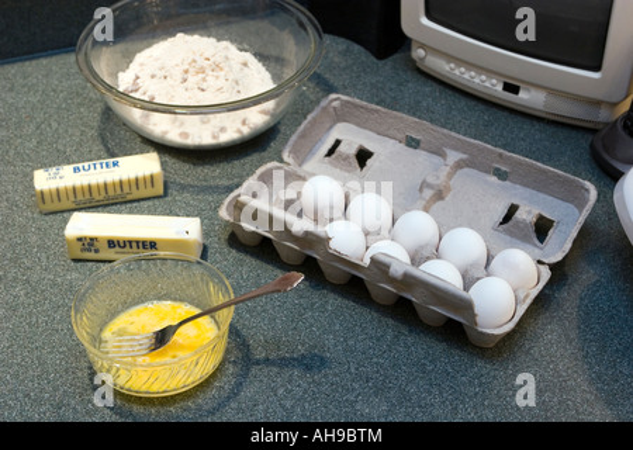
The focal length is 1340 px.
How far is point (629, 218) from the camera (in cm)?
115.2
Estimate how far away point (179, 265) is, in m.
1.179
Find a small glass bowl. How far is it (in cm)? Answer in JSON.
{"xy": [144, 290], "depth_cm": 118.4}
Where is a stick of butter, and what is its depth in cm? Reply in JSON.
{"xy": [131, 235], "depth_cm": 120.7}
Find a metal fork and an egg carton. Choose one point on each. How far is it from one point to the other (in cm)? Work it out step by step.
Metal fork: at (170, 329), depth ≈ 110.8 cm
Egg carton: at (411, 184), depth ≈ 129.1 cm
Offset in the image plane ≈ 24.5 cm
Depth offset = 129.1 − 110.8 = 18.3 cm
Straight-line distance = √(offset in the image plane² + depth offset²) = √(24.5² + 18.3²) = 30.6 cm
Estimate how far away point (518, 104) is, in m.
1.400
